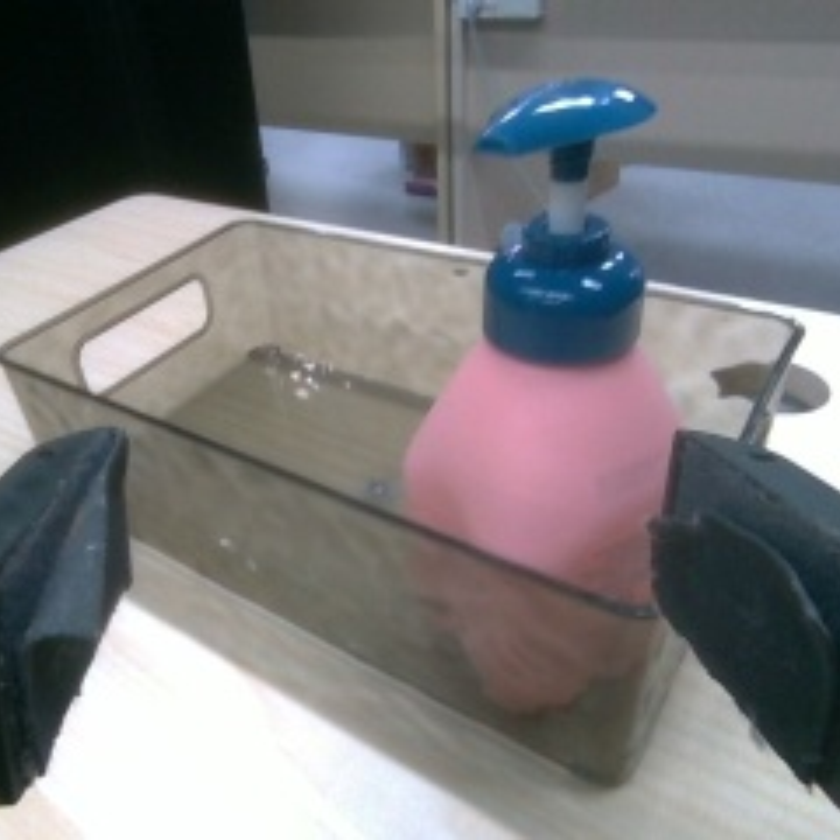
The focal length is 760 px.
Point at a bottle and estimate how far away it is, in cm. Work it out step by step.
Location: (540, 446)
Endpoints: (450, 382), (673, 410)
Apparent span = sqrt((673 - 450)**2 + (410 - 382)**2) = 225 px
True span ~ 5.6 cm
Depth = focal length * true span / apparent span = 760 * 5.6 / 225 = 18.9 cm
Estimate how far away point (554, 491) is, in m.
0.181
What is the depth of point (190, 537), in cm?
28.2
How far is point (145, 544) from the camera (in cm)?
31.3
